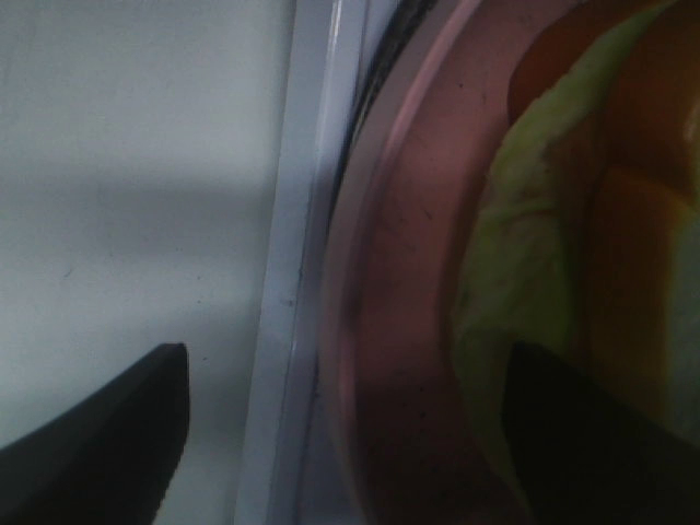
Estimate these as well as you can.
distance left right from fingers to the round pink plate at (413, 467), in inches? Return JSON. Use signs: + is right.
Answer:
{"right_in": 0.8}
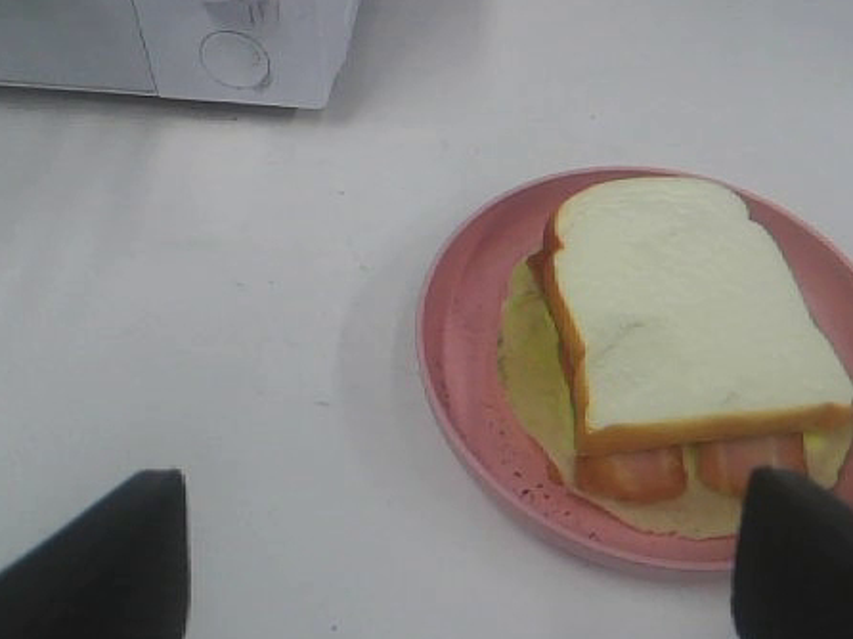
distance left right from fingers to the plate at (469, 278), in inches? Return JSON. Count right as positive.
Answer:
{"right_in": 0.3}
